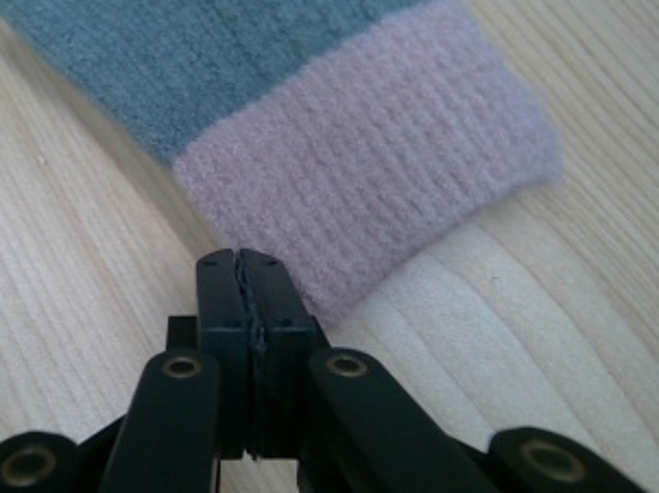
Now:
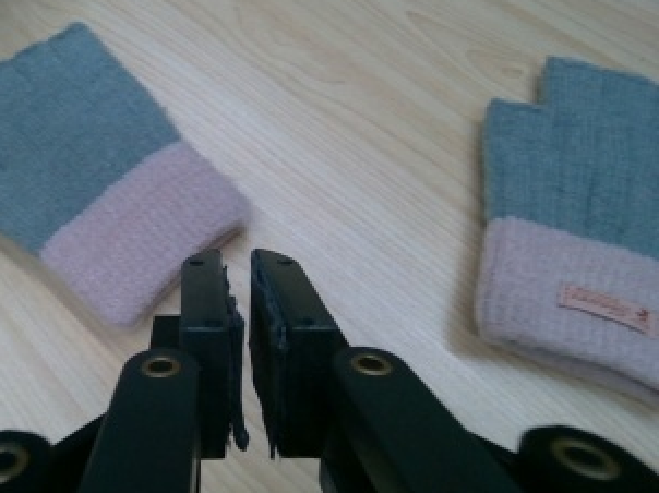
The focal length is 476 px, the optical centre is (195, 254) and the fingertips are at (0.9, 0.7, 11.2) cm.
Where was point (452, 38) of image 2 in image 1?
out of view
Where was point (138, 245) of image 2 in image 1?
[359, 185]
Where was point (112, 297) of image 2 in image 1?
[305, 275]
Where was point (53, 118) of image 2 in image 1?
out of view
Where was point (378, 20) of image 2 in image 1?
out of view
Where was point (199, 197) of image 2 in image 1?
[485, 117]
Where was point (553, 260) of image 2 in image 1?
out of view
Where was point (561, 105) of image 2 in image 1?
out of view
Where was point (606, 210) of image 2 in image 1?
out of view
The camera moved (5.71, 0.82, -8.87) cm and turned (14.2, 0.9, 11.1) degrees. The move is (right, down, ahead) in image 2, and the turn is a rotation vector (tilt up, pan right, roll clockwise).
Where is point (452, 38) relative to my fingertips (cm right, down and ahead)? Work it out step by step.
Same point in image 1: out of view, so can't triangulate
Estimated depth ≈ 24.8 cm
Right of the camera ≈ 13.5 cm
Down from the camera ≈ -11.4 cm
Offset = (right, down, depth) - fingertips = (13.5, -11.4, 24.8) - (0.9, 0.7, 11.2) = (12.6, -12.1, 13.6) cm
Between the fingers? no
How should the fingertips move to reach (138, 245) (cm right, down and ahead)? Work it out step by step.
Same point in image 1: (359, 185)
Lens distortion: small
Corrected for the turn = (359, 185) rotated by (-14.2, -0.9, -11.1) degrees = (344, 274)
Disparity in x = 344 - 138 = 206 px
Pixels from centre = 344 - 195 = 149 px
Depth = (focal length * move right - pixels from centre * move ahead) / disparity = (476 * 5.71 - 149 * (-8.87)) / 206 = (2717.96 - (-1321.63)) / 206 = 4039.59 / 206 = 19.6 cm
Right of the camera = (x - centre x) * depth / focal length = (138 - 195) * 19.6 / 476 = -2.3 cm
Down from the camera = (y - centre y) * depth / focal length = (245 - 254) * 19.6 / 476 = -0.4 cm
Offset = (right, down, depth) - fingertips = (-2.3, -0.4, 19.6) - (0.9, 0.7, 11.2) = (-3.2, -1.1, 8.4) cm
Between the fingers? no
